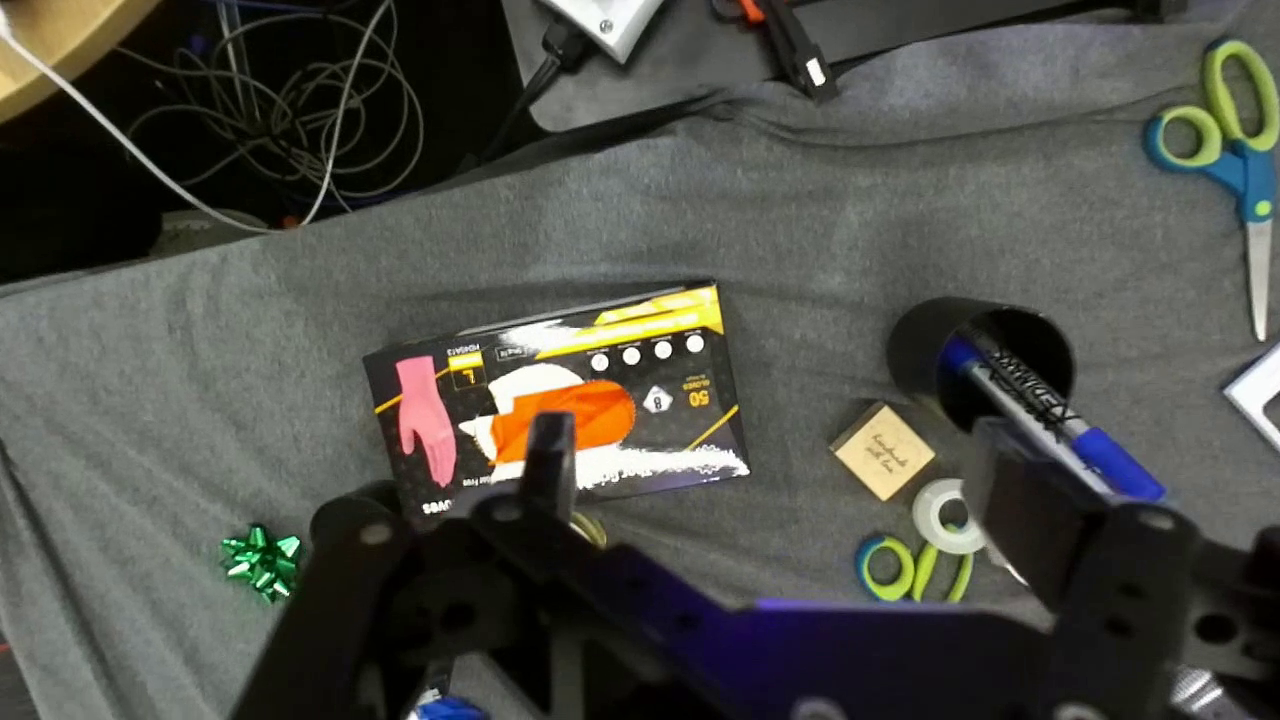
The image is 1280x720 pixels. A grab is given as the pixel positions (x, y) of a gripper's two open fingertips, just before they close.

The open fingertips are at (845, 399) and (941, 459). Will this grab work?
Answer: No

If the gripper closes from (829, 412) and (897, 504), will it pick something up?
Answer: Yes

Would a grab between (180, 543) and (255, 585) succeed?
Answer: No

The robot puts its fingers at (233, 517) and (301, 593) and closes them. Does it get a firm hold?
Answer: Yes

